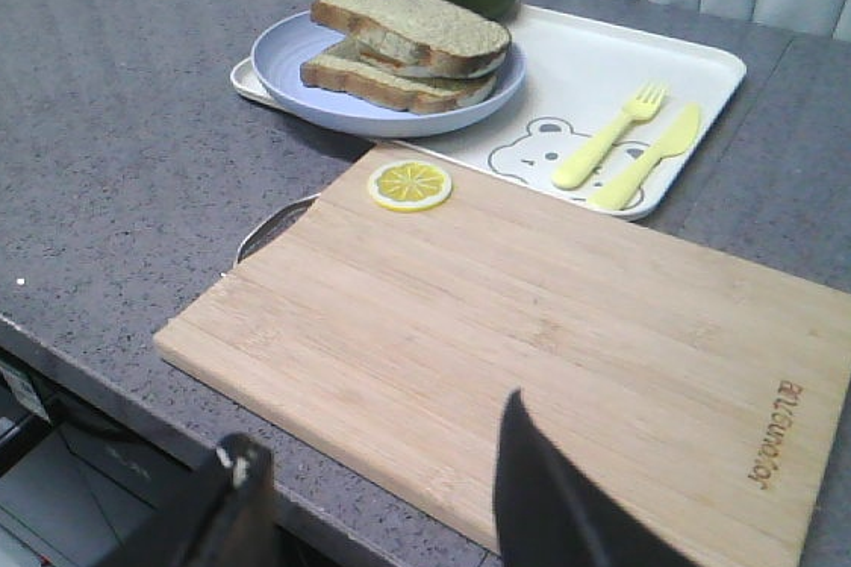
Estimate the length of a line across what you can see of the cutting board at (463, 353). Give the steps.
Real size ≈ 32.7 cm
Edge pixels: (226, 274), (821, 472)
Apparent size = √((821 − 226)² + (472 − 274)²) = 627 px
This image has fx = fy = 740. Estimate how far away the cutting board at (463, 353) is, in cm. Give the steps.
Depth = focal length × real size ÷ apparent size = 740 × 32.7 ÷ 627 = 38.6 cm
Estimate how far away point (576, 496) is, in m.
0.088
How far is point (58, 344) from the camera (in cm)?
44.4
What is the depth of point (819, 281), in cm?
45.6
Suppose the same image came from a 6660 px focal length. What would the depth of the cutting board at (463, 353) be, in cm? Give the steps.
Depth = focal length × real size ÷ apparent size = 6660 × 32.7 ÷ 627 = 347.3 cm
